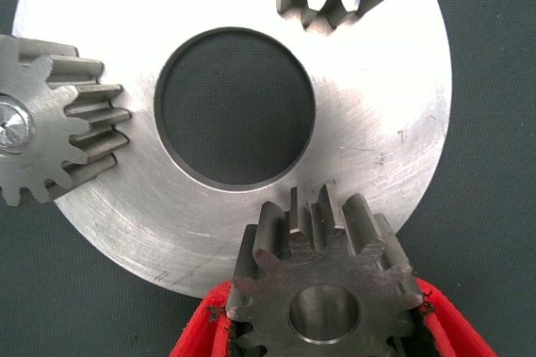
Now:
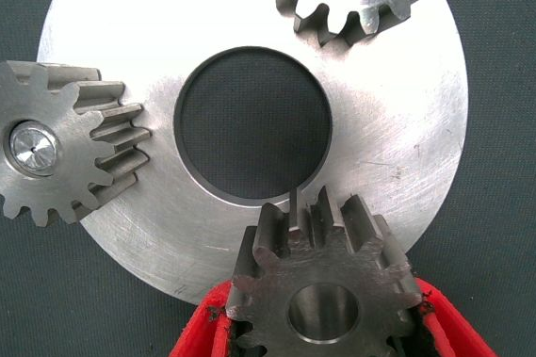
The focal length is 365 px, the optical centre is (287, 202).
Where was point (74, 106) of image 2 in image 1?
[47, 81]
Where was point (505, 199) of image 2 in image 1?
[491, 184]
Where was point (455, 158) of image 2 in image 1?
[438, 145]
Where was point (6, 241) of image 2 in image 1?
out of view
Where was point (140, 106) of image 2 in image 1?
[119, 86]
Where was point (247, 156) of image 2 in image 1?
[230, 140]
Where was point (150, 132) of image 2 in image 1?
[129, 113]
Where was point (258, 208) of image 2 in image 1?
[241, 193]
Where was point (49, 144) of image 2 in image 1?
[21, 120]
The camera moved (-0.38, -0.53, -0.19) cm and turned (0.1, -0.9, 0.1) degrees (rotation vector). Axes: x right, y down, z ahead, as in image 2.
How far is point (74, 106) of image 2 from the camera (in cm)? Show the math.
Same point in image 1: (47, 81)
Lens distortion: small
Corrected for the turn = (47, 81) rotated by (-0.1, 0.9, -0.1) degrees = (55, 83)
Disparity in y = 83 - 106 = -23 px
Pixels from centre = 83 - 202 = -119 px
Depth = (focal length * move down - pixels from centre * move ahead) / disparity = (365 * (-0.53) - (-119) * (-0.19)) / (-23) = (-193.45 - 22.61) / (-23) = -216.06 / (-23) = 9.4 cm
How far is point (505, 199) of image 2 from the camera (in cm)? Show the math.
Same point in image 1: (491, 184)
Lens distortion: small
Corrected for the turn = (491, 184) rotated by (-0.1, 0.9, -0.1) degrees = (499, 184)
Disparity in y = 184 - 199 = -15 px
Pixels from centre = 184 - 202 = -18 px
Depth = (focal length * move down - pixels from centre * move ahead) / disparity = (365 * (-0.53) - (-18) * (-0.19)) / (-15) = (-193.45 - 3.42) / (-15) = -196.87 / (-15) = 13.1 cm
